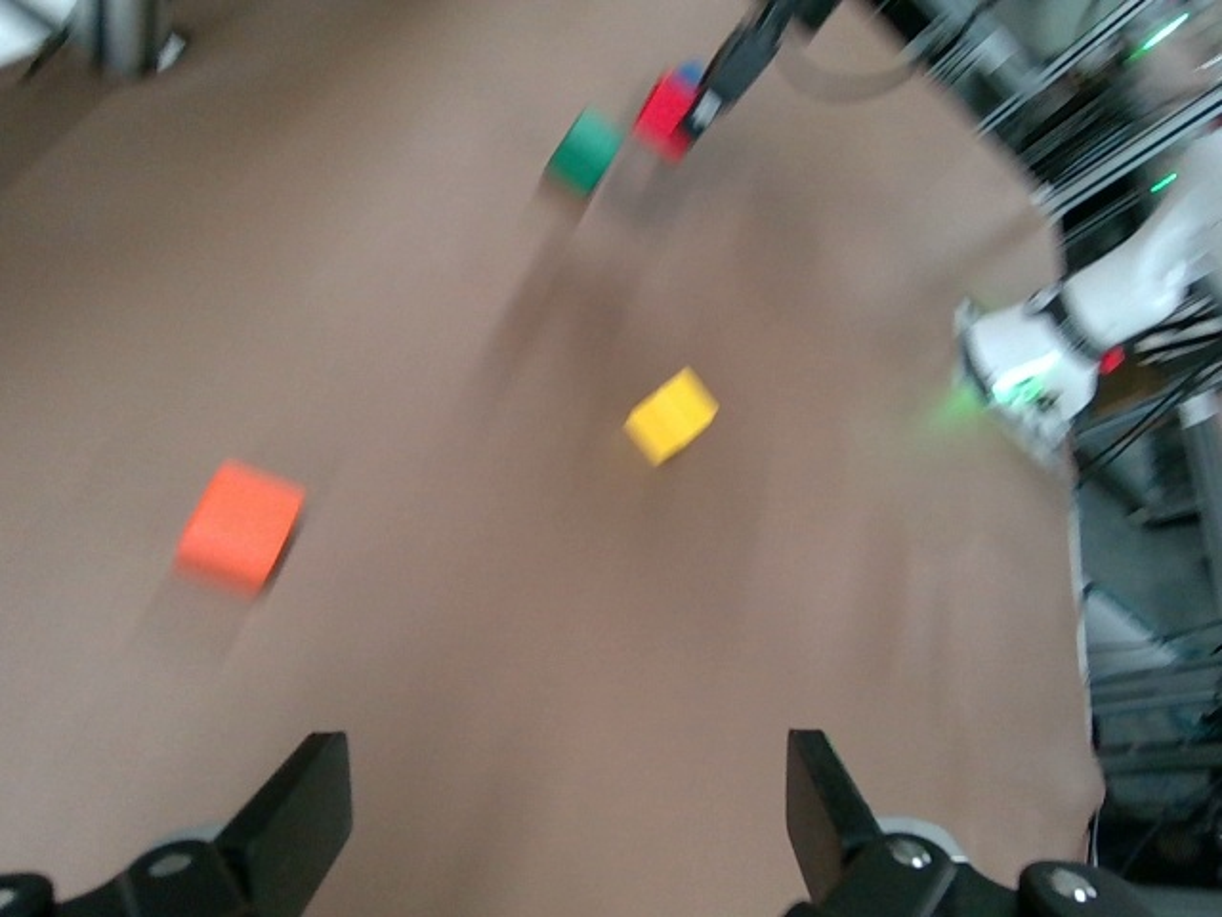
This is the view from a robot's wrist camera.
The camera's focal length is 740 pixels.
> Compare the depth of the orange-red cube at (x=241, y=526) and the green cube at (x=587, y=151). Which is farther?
Probably the green cube.
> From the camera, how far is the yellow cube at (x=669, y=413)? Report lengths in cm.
That's 65 cm.
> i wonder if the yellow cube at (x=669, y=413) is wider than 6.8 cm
no
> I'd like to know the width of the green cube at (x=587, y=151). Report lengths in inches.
I'd estimate 2 in.
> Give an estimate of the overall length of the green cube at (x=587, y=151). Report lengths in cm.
I'd put the green cube at (x=587, y=151) at 8 cm.
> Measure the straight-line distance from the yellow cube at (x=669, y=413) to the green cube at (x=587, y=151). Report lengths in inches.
The distance is about 11 in.
